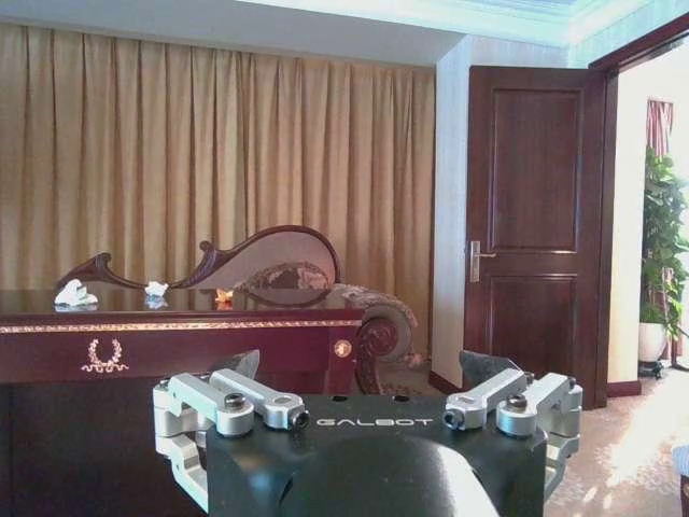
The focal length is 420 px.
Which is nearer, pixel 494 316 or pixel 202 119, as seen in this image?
pixel 494 316

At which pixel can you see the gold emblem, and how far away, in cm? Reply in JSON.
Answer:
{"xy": [103, 353], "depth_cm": 91.8}

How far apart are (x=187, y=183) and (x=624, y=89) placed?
2912mm

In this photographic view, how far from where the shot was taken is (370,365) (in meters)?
1.81

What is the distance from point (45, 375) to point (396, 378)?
238.3cm

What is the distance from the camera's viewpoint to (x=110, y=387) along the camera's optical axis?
1017 millimetres

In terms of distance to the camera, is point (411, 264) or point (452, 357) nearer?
point (452, 357)

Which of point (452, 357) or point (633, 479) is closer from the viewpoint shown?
point (633, 479)

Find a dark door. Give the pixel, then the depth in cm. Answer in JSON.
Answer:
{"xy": [533, 222], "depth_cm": 244.7}

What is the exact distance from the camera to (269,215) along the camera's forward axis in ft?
10.21

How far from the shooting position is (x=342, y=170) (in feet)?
10.48

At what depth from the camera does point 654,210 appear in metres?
2.99

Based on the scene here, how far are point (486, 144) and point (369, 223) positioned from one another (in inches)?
43.42

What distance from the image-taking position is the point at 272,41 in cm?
274.5

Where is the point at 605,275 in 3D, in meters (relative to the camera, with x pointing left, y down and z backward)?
(-1.576, 0.083, -2.470)

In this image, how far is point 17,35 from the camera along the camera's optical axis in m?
2.68

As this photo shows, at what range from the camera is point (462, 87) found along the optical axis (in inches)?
100.48

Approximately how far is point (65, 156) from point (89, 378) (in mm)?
2440

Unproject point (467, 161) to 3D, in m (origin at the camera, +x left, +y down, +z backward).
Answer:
(-0.748, -0.585, -2.448)
